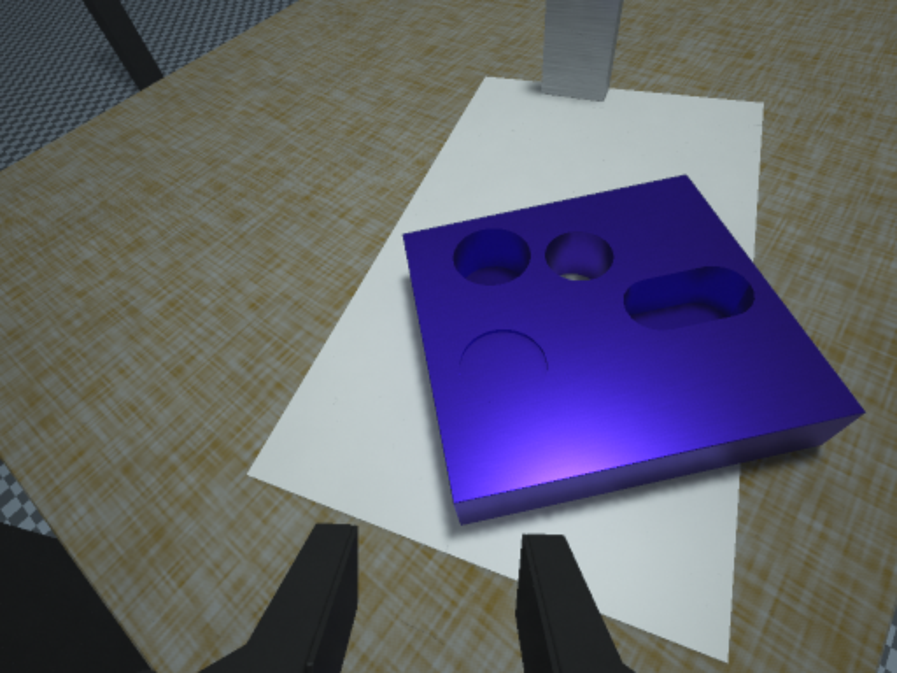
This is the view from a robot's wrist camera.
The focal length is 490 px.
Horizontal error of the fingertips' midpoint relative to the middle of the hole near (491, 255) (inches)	9
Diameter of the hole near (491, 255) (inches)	2
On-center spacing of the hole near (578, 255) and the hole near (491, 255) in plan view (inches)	2
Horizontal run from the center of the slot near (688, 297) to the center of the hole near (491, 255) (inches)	5
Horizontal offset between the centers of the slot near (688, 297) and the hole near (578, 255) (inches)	3
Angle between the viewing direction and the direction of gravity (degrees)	35
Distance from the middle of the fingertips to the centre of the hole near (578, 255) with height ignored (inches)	9
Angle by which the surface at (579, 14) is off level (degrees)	90
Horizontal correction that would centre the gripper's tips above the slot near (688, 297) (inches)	9
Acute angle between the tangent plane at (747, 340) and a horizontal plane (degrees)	0
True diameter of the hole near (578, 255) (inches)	2
